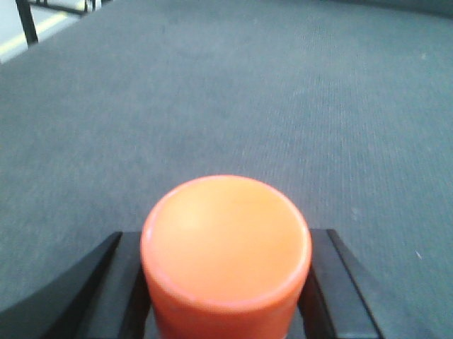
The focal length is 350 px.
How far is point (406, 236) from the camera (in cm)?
19.3
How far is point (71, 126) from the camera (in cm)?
23.7
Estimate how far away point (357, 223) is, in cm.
19.7
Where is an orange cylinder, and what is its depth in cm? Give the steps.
Location: (225, 246)
Edges: (141, 257), (310, 257)
Apparent span = 310 − 141 = 169 px
Actual span ≈ 4.2 cm
Distance from the camera = focal length × actual span ÷ apparent span = 350 × 4.2 ÷ 169 = 8.7 cm
